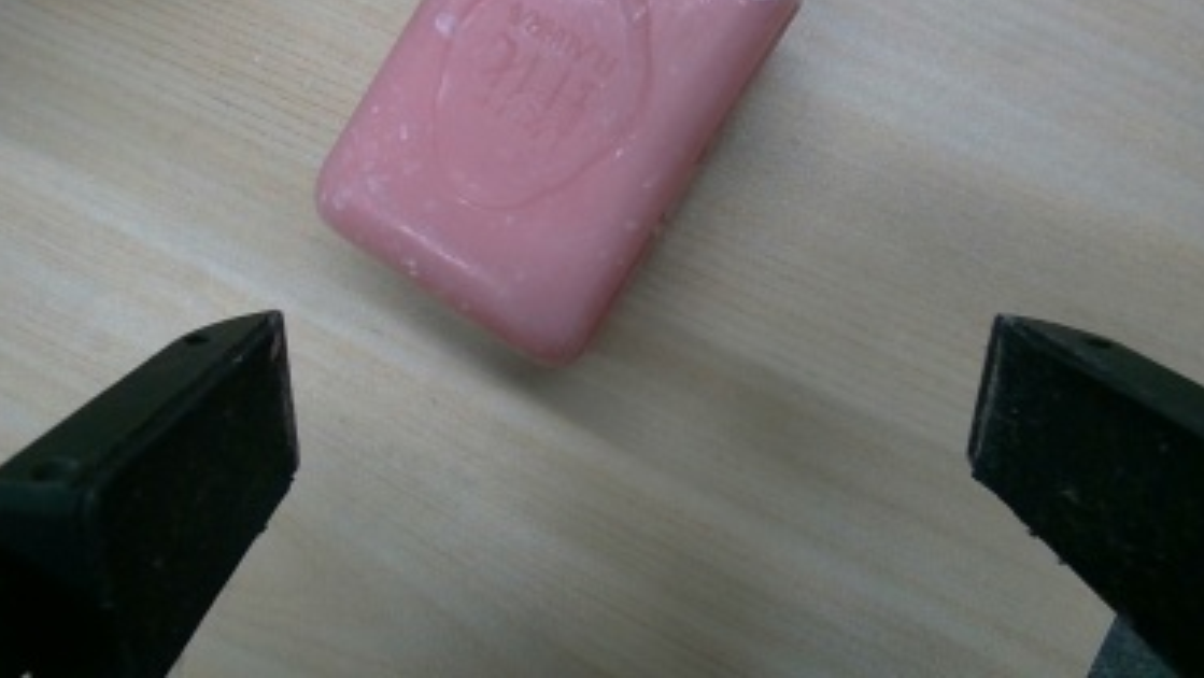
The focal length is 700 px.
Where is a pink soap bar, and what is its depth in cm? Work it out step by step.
Position in the image: (608, 11)
Opposite edges: (422, 4), (689, 173)
Size in the image = √((689 - 422)² + (173 - 4)²) = 316 px
Physical size ≈ 5.1 cm
Distance from the camera = focal length · physical size / size in the image = 700 · 5.1 / 316 = 11.3 cm
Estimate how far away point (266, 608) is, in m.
0.144
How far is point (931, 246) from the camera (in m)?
0.130
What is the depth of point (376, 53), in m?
0.143
